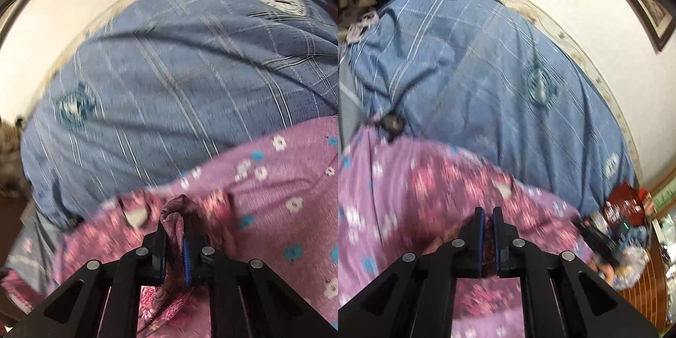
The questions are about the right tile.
<question>does the camera sit more than 800 millimetres from the blue checked bedsheet seen at <495, 98>
Reply YES or NO.</question>
<answer>NO.</answer>
<question>does the camera sit more than 300 millimetres from the spot at pixel <577, 172>
Reply YES or NO.</question>
<answer>YES.</answer>
<question>does the camera sit more than 30 millimetres from the spot at pixel <580, 268>
Reply YES or NO.</question>
<answer>YES.</answer>
<question>does the camera sit more than 410 millimetres from the spot at pixel <431, 72>
Reply YES or NO.</question>
<answer>NO.</answer>
<question>does the camera sit more than 580 millimetres from the spot at pixel <518, 77>
Reply YES or NO.</question>
<answer>NO.</answer>
<question>does the camera sit more than 540 millimetres from the spot at pixel <470, 87>
Reply YES or NO.</question>
<answer>NO.</answer>
<question>Need the camera-distance difference: the spot at pixel <476, 119> minus the spot at pixel <393, 219>. Measure in millimetres. Roughly is fine.</question>
<answer>176</answer>
